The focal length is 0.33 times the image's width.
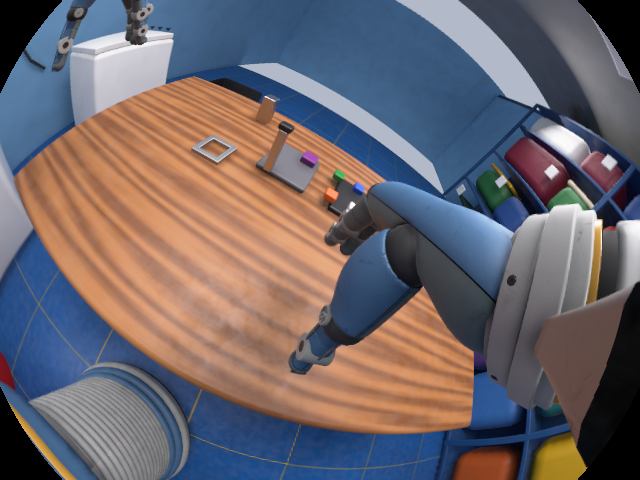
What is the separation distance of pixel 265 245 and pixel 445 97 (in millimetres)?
6106

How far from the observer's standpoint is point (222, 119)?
0.614 meters

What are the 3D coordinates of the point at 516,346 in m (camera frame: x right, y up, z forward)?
(0.061, -0.033, 0.040)

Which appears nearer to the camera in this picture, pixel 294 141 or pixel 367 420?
pixel 367 420

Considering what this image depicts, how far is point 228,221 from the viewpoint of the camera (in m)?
0.431

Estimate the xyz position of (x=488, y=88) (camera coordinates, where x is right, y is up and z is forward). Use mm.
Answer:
(4384, 3942, 3240)

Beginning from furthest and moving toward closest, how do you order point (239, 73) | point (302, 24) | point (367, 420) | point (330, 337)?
point (302, 24)
point (239, 73)
point (367, 420)
point (330, 337)

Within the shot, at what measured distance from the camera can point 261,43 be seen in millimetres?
3121

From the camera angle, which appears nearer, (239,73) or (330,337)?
(330,337)

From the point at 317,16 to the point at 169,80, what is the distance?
418.1 centimetres

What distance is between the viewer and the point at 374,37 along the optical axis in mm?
3377

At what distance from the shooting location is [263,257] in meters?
0.429

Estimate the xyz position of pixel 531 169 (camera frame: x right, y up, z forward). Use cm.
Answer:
(260.2, 86.7, 156.9)

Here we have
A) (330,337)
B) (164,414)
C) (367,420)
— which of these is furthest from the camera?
(164,414)

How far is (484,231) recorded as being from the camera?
0.071 metres

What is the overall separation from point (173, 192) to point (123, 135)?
319 mm

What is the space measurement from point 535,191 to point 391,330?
2.655 m

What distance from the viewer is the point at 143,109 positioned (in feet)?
1.507

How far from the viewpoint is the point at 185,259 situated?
34.1 cm

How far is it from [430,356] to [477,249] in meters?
0.602

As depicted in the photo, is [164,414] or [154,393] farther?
[154,393]

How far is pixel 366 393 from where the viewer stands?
0.360 meters

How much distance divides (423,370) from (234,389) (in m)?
0.478
